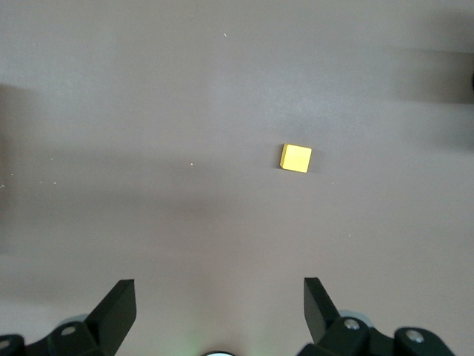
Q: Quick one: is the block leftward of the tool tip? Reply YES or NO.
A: NO
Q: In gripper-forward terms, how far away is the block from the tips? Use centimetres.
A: 42.1
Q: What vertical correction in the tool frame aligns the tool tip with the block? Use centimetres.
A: up 5.3
